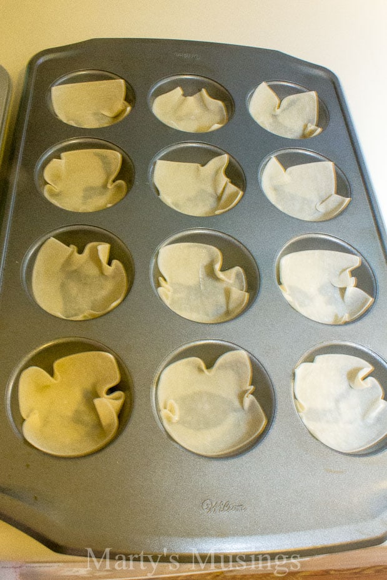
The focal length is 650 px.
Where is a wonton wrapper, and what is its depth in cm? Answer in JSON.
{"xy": [211, 404], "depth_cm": 39.1}
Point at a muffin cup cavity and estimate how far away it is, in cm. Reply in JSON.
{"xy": [47, 363], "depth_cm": 38.4}
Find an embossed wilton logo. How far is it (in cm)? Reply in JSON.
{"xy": [221, 506], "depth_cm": 33.7}
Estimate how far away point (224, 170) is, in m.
0.484
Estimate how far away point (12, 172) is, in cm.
43.4
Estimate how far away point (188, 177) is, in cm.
48.6
